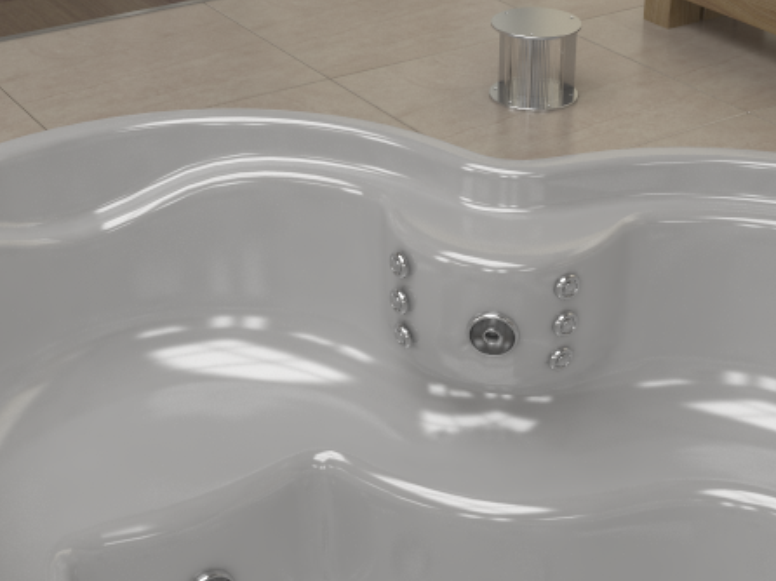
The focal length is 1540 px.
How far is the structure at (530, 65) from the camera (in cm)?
258.5
